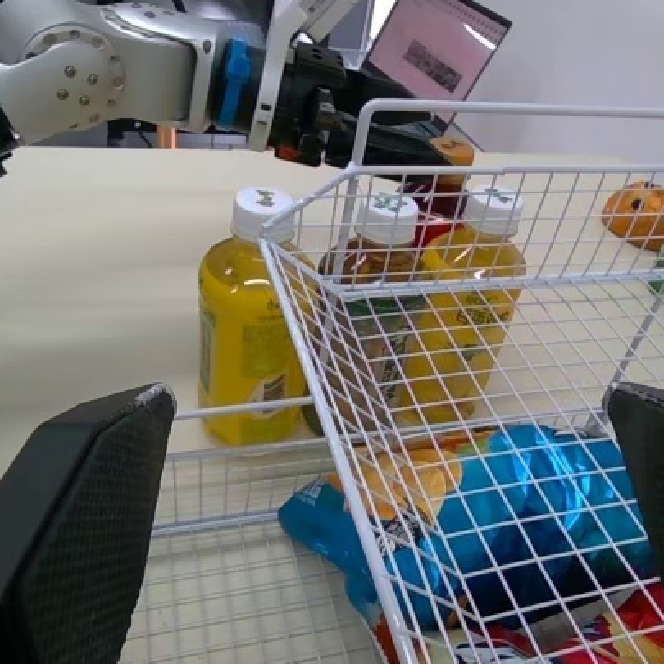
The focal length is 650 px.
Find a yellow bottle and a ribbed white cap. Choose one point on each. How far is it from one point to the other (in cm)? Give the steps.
Yellow bottle: pixel (250, 361), depth ≈ 32.3 cm
Ribbed white cap: pixel (494, 209), depth ≈ 32.7 cm
Gap across the image ≈ 14.6 cm
Depth gap = 32.7 - 32.3 = 0.4 cm
Straight-line distance = √(gap across the image² + depth gap²) = √(14.6² + 0.4²) = 14.6 cm
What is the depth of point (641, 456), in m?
0.094
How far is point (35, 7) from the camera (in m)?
0.293
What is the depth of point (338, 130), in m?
0.354
